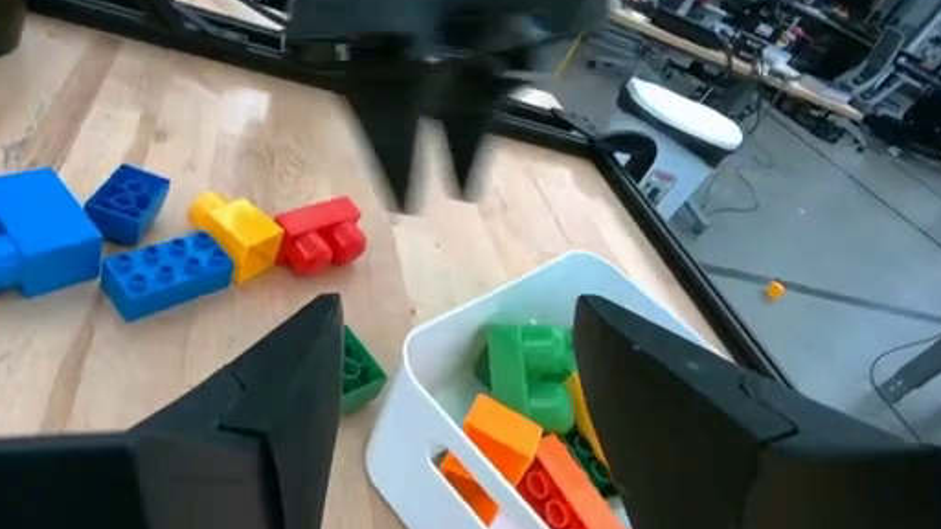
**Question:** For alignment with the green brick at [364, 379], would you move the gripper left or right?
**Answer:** Left.

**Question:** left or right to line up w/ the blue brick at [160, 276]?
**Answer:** Left.

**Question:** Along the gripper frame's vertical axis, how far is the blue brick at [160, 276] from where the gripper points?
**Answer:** Down 8.6 cm.

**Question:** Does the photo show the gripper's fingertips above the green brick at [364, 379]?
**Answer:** Yes.

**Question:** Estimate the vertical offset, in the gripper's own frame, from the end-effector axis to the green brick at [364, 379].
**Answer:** Down 14.4 cm.

